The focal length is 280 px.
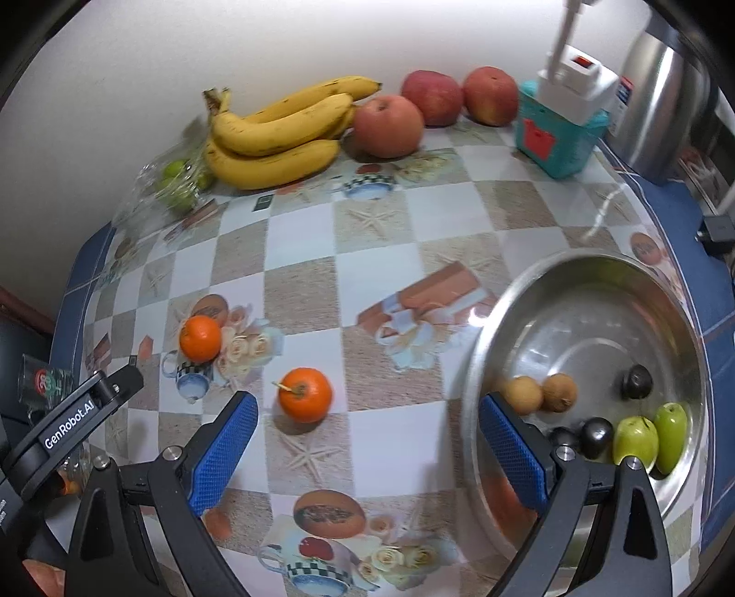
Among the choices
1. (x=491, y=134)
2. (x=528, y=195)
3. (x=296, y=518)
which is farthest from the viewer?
(x=491, y=134)

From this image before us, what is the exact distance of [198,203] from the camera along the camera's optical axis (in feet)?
1.013

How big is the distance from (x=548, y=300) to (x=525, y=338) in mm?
33

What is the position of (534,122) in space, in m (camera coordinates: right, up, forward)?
(0.164, 0.188, 0.188)

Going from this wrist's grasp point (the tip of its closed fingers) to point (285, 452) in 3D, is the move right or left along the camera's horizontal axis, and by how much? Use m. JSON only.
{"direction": "left", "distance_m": 0.059}

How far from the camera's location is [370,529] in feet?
0.496

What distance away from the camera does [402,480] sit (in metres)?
0.161

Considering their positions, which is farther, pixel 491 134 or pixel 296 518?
pixel 491 134

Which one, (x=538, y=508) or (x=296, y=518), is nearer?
(x=538, y=508)

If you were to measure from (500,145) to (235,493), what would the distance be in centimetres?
42.5

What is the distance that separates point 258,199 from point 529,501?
13.02 inches

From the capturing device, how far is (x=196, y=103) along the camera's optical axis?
26.6 centimetres

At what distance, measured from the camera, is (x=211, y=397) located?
209mm

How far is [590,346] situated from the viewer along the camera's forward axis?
16.2 centimetres

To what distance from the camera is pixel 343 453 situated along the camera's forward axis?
175 mm

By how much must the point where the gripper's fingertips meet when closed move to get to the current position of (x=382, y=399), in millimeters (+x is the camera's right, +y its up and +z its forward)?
(10, -20, 54)

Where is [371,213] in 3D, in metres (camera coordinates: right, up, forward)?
(0.005, 0.090, 0.236)

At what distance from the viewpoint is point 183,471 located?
2.42 inches

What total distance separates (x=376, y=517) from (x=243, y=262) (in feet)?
0.791

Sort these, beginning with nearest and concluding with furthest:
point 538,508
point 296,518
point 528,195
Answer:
point 538,508 < point 296,518 < point 528,195

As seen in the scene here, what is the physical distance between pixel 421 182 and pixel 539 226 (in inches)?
4.58

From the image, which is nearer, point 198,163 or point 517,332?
point 517,332

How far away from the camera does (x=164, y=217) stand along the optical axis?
12.72 inches

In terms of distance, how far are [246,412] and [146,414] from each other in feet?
0.728

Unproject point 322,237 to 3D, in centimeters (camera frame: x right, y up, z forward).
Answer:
(-3.7, 6.8, 23.6)

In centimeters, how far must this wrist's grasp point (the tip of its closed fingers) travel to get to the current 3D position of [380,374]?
6.1

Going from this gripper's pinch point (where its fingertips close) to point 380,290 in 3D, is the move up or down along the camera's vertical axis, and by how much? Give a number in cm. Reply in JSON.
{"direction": "up", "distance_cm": 5.6}
